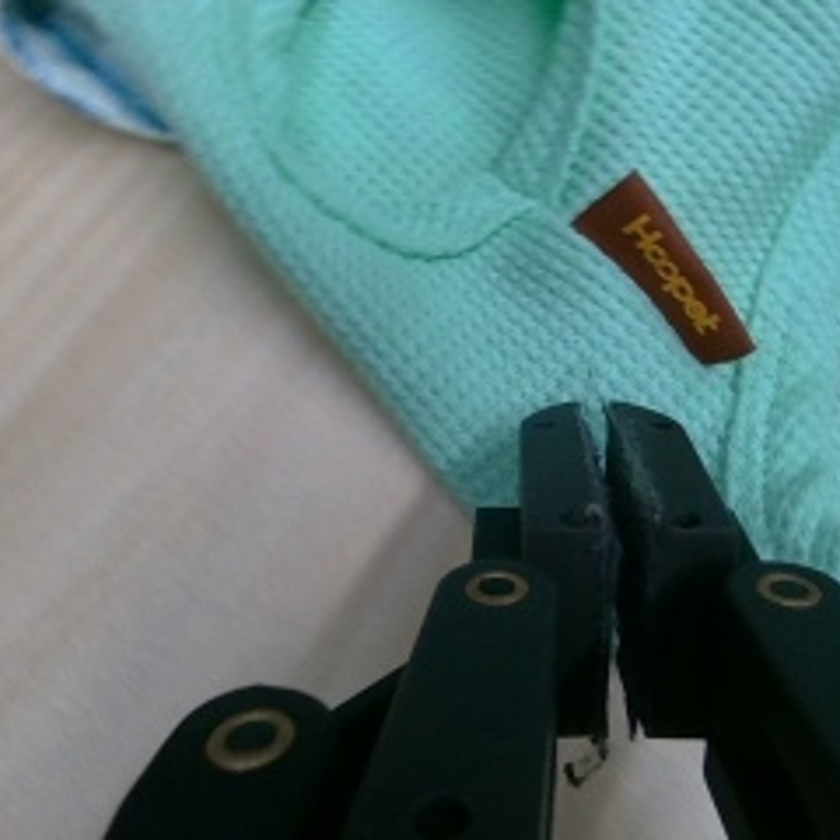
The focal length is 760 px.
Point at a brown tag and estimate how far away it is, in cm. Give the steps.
Pixel: (624, 222)
Edge pixels: (604, 199), (747, 352)
Size in pixels = √((747 - 604)² + (352 - 199)²) = 209 px
Real size ≈ 2.8 cm
Depth = focal length × real size / size in pixels = 760 × 2.8 / 209 = 10.2 cm
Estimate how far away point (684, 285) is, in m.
0.10
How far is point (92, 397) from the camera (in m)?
0.11
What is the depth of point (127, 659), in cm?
10.1
